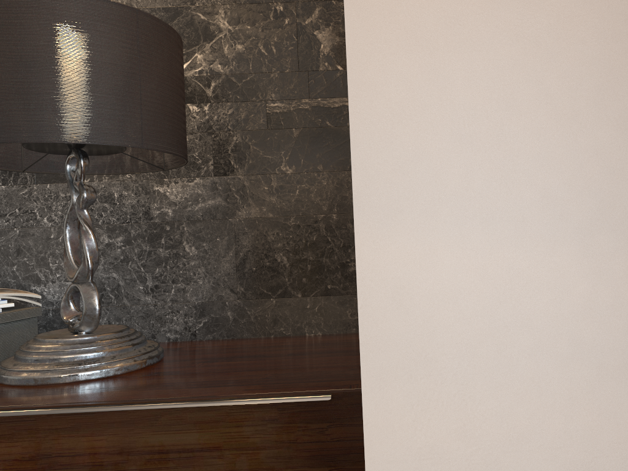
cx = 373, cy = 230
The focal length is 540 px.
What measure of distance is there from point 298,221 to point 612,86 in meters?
1.16

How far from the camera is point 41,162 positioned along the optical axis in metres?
1.72

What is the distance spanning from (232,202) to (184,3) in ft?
2.31

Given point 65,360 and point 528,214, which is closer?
point 528,214

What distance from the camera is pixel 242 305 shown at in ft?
6.05

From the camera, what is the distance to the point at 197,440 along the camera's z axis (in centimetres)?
114

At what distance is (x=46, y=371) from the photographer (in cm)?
132

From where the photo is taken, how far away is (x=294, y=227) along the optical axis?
72.8 inches

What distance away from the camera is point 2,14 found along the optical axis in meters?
1.23

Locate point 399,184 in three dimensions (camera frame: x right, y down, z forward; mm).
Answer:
(44, -75, 894)

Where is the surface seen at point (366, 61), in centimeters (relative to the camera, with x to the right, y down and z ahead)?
(-1, -28, 89)

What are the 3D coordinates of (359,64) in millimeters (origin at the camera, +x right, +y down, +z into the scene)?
(-23, -273, 892)

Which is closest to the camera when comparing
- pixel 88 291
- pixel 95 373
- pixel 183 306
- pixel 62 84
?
pixel 62 84

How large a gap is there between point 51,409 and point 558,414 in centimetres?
101

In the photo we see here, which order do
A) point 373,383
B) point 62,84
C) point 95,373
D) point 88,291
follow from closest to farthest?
1. point 373,383
2. point 62,84
3. point 95,373
4. point 88,291

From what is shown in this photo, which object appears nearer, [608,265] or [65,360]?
[608,265]

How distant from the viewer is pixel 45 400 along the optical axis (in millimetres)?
1179

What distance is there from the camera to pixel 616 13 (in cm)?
94

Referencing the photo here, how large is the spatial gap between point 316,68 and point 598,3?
1108 millimetres

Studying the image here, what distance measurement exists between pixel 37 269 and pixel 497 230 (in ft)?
5.39

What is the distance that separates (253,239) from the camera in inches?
72.8

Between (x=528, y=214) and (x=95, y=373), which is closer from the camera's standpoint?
(x=528, y=214)

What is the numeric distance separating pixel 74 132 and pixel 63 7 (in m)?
0.29
